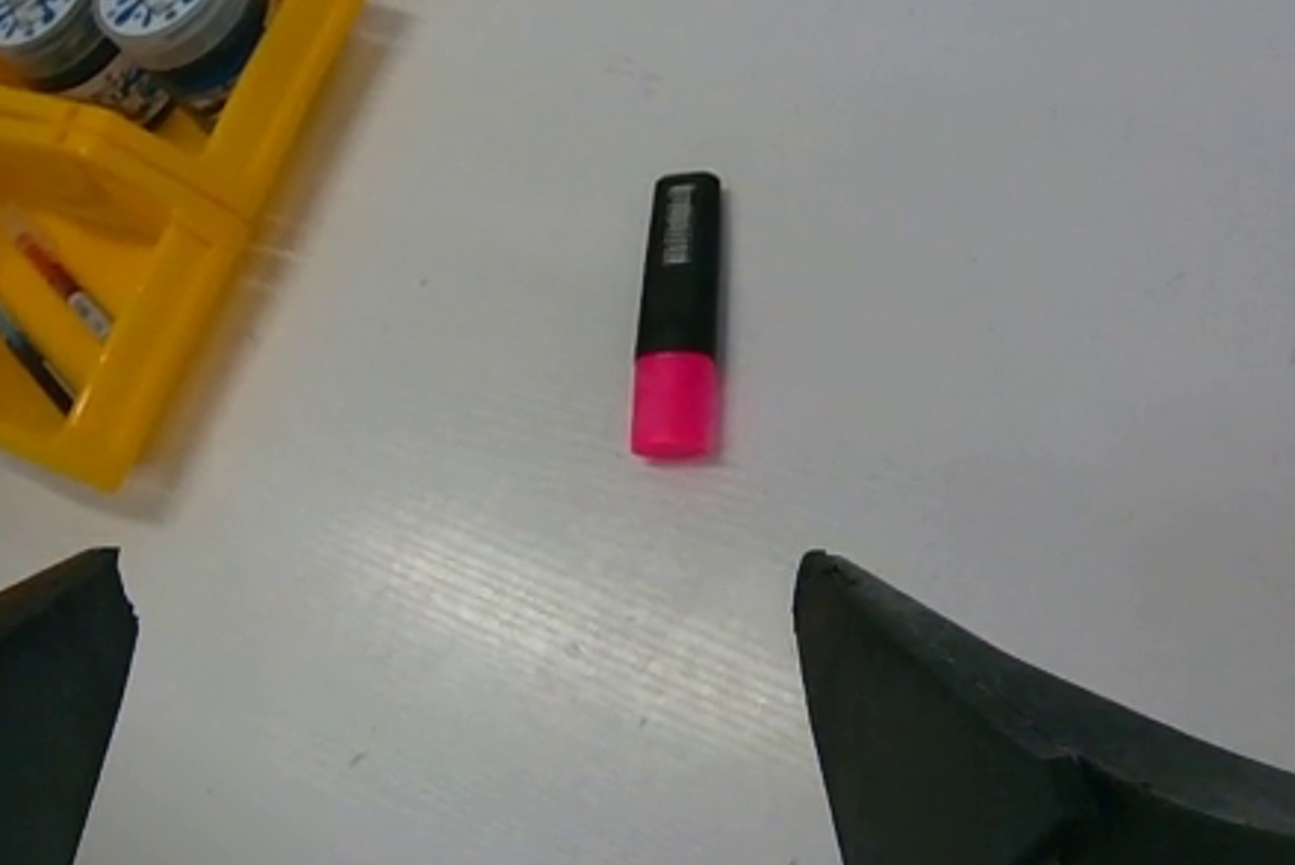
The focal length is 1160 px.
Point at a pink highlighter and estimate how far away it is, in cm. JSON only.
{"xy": [676, 329], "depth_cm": 38.6}
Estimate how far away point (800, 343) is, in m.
0.385
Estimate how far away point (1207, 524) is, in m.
0.322
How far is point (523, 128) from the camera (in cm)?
45.8
